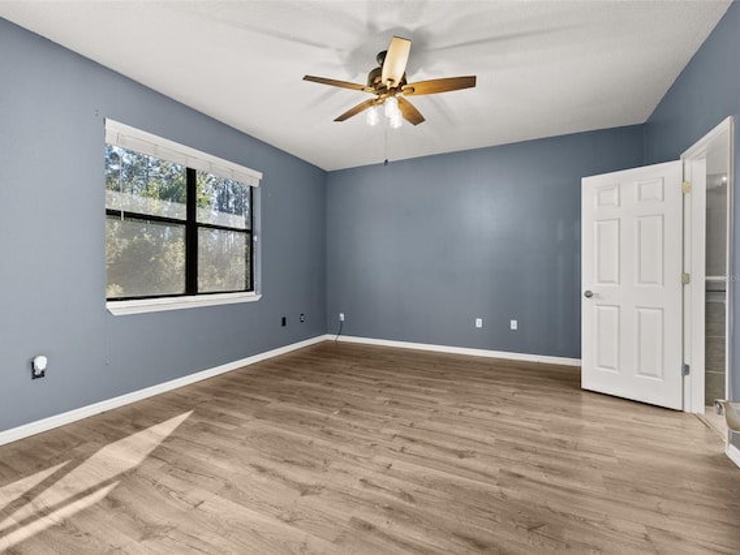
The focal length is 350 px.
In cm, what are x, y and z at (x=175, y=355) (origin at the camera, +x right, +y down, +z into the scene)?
(-190, 75, 326)

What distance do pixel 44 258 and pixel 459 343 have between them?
4.46m

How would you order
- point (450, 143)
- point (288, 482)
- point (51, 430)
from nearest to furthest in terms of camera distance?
point (288, 482)
point (51, 430)
point (450, 143)

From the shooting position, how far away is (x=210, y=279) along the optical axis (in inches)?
148

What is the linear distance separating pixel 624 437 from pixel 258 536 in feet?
7.95

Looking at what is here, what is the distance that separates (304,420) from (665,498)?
213 cm

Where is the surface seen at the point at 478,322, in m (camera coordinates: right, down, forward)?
(1.44, 0.60, 4.75)

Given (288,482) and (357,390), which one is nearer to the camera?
(288,482)

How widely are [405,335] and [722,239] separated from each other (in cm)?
346

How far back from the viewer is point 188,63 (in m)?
2.66

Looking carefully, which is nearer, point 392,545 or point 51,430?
point 392,545

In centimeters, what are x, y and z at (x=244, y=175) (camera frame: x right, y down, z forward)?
(-149, -120, 401)

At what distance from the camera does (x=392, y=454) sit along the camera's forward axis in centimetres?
216

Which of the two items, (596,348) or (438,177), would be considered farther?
(438,177)

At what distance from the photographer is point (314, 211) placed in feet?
17.8

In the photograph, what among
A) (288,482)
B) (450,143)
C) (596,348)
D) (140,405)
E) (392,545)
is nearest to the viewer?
(392,545)

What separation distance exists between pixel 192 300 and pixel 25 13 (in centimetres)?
238

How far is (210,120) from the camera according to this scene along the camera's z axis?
11.8ft

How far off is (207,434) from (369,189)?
13.4 ft

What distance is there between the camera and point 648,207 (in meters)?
3.10

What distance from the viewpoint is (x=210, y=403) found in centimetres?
291

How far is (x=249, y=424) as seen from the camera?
8.32ft

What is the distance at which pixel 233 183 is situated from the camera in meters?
4.04
